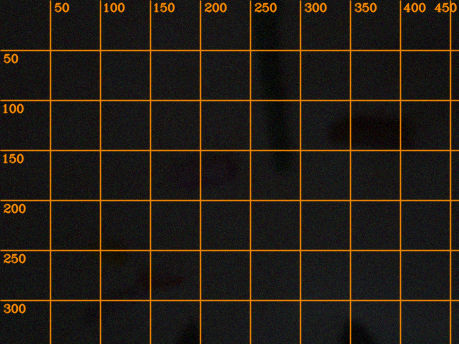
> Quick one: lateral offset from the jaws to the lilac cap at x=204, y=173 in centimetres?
4.5 cm to the left.
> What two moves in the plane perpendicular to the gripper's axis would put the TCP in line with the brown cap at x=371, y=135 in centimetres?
5.3 cm to the right and 3.2 cm up.
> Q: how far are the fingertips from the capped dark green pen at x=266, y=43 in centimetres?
14.1 cm.
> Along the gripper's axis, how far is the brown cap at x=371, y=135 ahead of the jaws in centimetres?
8.4 cm.
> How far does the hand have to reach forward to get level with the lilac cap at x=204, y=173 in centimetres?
12.2 cm.
